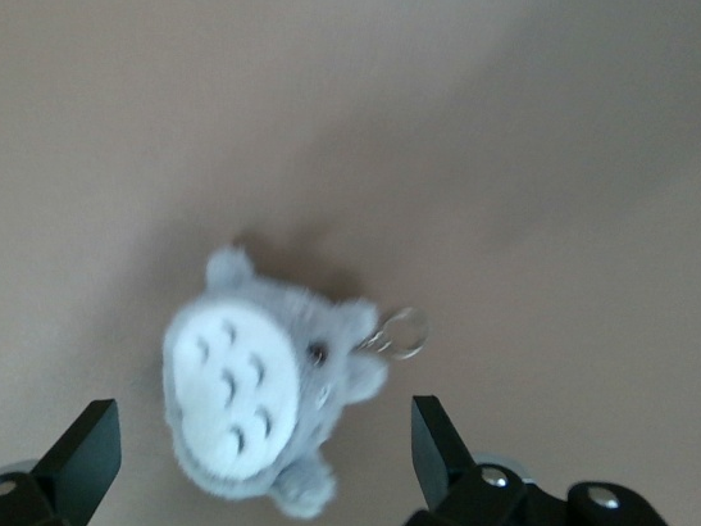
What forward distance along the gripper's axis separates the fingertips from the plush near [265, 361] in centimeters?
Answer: 3.0 cm.
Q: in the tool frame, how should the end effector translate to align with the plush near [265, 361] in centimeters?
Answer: Approximately 0.2 cm left and 0.3 cm up.
